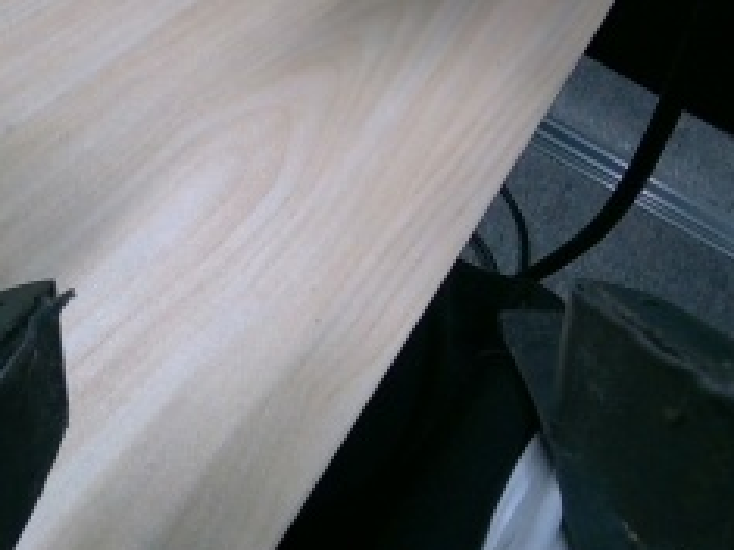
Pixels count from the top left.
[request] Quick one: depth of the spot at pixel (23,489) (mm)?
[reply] 76 millimetres.
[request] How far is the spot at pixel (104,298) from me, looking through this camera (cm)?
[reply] 14.3 centimetres.
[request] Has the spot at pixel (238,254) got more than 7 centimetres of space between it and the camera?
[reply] Yes.
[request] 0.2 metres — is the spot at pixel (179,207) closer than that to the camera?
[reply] Yes.
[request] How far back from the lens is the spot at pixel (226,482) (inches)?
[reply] 5.2 inches.
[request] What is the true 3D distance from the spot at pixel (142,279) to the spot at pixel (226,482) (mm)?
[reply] 49 millimetres.
